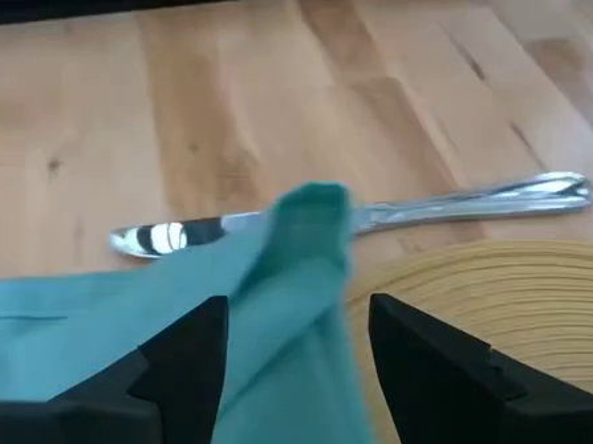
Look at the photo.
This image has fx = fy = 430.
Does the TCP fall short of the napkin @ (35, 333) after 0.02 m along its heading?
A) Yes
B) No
A
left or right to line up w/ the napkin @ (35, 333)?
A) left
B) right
A
